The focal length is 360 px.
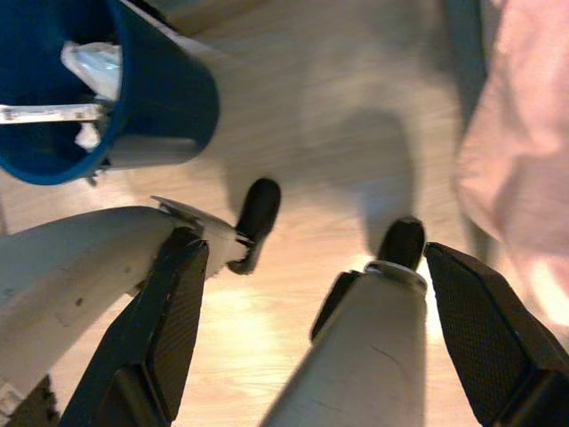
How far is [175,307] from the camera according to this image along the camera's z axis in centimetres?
7.9

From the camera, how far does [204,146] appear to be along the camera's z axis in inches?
27.05

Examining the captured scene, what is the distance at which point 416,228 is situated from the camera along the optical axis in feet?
1.90

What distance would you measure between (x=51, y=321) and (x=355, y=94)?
55.1 cm

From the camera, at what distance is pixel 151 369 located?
6.8 centimetres

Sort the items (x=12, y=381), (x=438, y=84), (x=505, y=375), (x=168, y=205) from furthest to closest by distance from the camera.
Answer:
(x=438, y=84) → (x=168, y=205) → (x=12, y=381) → (x=505, y=375)

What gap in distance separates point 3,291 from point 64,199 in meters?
0.73

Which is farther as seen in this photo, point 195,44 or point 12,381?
point 195,44

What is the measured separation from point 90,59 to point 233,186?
30.8cm

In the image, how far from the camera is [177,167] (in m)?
0.71

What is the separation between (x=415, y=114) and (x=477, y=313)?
55.8cm

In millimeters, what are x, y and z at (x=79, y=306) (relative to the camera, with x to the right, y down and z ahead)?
(-126, 60, 219)

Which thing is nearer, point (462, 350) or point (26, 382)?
point (462, 350)

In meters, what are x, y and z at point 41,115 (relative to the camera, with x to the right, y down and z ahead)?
(-0.365, -0.140, 0.537)

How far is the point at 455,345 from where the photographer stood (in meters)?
0.09

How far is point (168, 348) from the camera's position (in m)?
0.08

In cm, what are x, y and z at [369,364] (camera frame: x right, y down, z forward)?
(3.5, 6.5, 14.8)

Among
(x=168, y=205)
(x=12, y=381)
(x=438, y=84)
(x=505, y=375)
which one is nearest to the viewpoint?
(x=505, y=375)

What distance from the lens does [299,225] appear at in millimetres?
647

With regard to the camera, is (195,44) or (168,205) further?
(195,44)

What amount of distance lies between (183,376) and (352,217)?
0.55 meters

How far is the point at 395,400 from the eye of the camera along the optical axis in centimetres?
13.5
